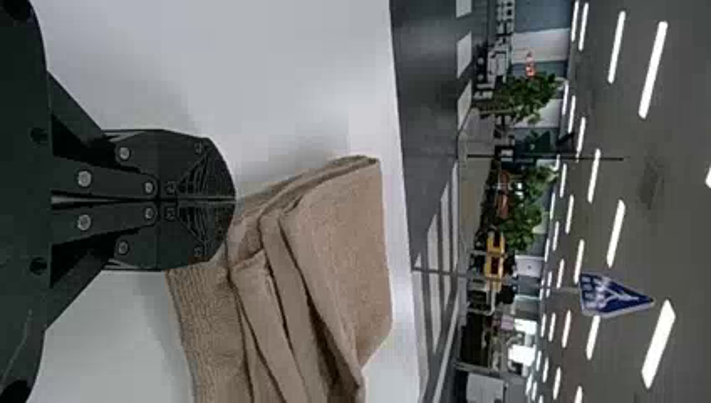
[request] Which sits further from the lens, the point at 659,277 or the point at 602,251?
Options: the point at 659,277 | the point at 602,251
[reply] the point at 602,251
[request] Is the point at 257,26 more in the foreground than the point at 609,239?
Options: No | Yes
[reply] Yes
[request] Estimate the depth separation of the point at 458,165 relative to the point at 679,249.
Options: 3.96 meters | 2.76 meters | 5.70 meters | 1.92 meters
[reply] 2.76 meters
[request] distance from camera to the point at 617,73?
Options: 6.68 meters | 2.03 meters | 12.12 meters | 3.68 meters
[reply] 6.68 meters
